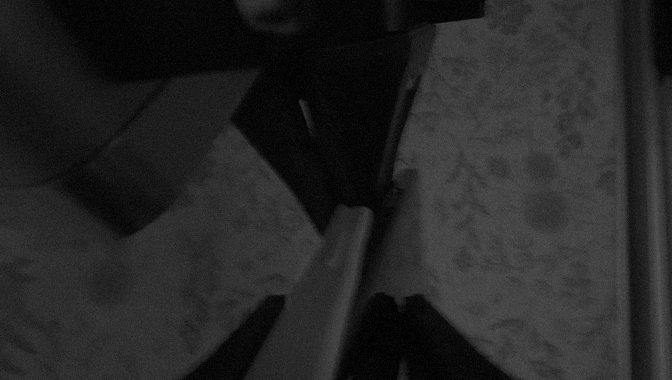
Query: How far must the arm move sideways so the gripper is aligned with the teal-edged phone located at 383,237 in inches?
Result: right: 0.5 inches
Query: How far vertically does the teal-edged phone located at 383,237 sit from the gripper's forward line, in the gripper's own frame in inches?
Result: up: 0.5 inches
